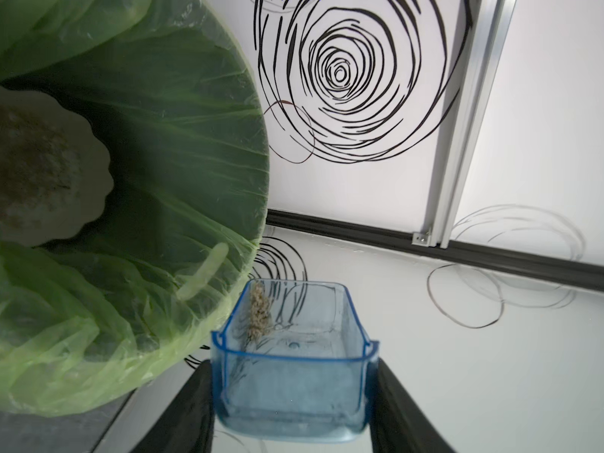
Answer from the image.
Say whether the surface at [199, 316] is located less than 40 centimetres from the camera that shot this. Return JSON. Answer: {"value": true}
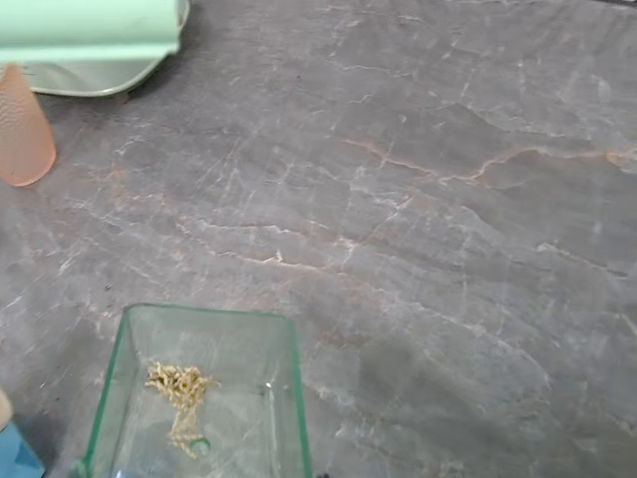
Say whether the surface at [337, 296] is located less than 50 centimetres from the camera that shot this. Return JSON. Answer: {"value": true}
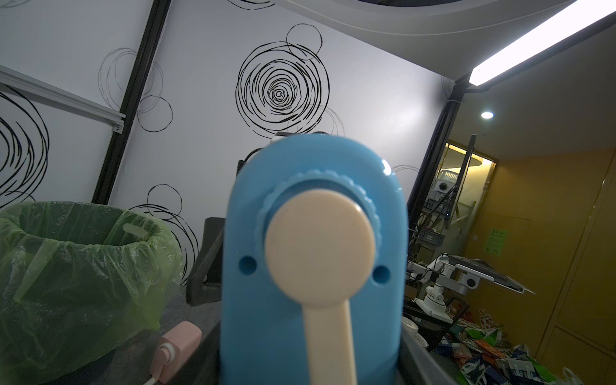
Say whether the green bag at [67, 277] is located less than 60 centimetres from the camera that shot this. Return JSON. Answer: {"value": true}
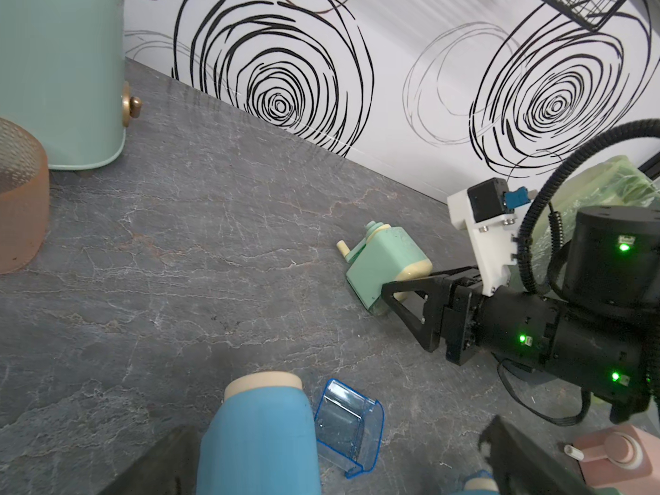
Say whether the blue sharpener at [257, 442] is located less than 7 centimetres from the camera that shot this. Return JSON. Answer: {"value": false}
